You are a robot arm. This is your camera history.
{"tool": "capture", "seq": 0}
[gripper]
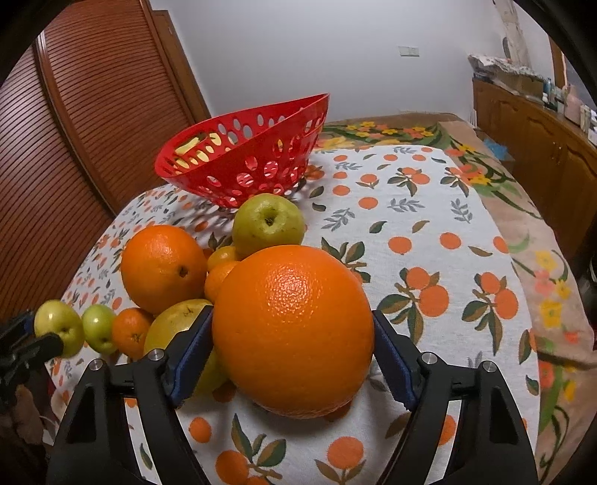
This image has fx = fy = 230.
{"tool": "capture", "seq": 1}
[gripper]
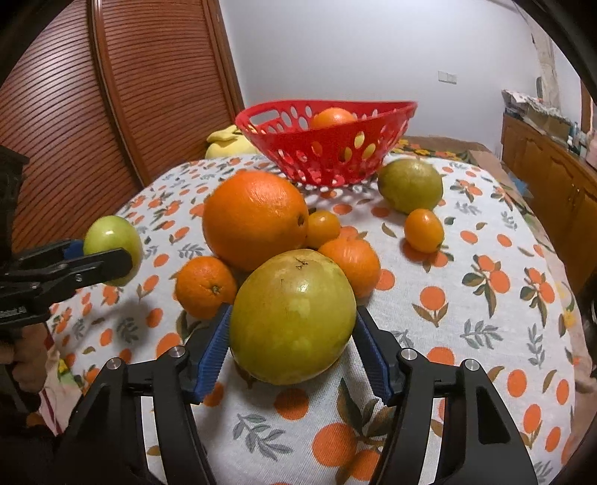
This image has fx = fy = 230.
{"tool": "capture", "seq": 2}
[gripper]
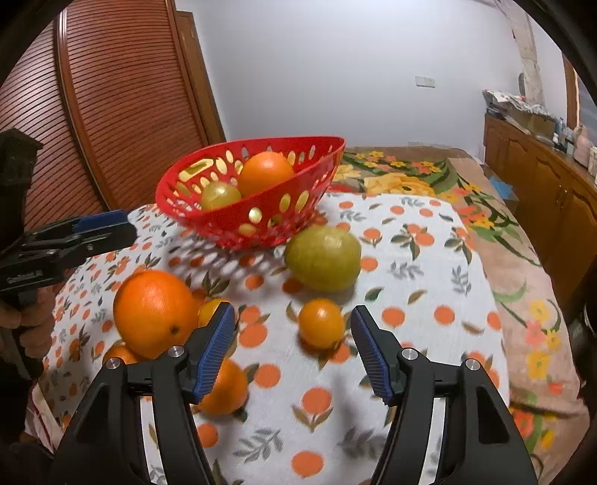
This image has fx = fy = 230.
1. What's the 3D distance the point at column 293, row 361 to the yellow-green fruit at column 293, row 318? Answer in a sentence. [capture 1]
Taking depth into account, the point at column 293, row 361 and the yellow-green fruit at column 293, row 318 are 0.8 inches apart.
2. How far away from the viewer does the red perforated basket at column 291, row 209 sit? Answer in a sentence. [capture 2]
Relative to the camera, the red perforated basket at column 291, row 209 sits at a depth of 8.2 inches.
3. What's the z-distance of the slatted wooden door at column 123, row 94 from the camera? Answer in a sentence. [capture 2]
Along the camera's viewing axis, the slatted wooden door at column 123, row 94 is 24.5 inches out.
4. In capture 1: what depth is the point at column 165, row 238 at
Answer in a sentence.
The range from the camera to the point at column 165, row 238 is 10.5 inches.
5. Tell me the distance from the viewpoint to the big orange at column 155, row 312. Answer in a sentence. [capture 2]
The camera sees the big orange at column 155, row 312 at a depth of 5.4 inches.
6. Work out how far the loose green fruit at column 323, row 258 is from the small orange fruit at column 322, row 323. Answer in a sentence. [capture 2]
The small orange fruit at column 322, row 323 lies at a distance from the loose green fruit at column 323, row 258 of about 2.0 inches.
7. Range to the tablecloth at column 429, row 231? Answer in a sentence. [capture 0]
The z-distance from the camera to the tablecloth at column 429, row 231 is 7.2 inches.
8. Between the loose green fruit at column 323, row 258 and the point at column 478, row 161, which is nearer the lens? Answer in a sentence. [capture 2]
Of the point at column 478, row 161 and the loose green fruit at column 323, row 258, the camera is closer to the loose green fruit at column 323, row 258.
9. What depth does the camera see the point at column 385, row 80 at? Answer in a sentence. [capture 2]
As far as I can tell, the point at column 385, row 80 is 56.0 inches from the camera.
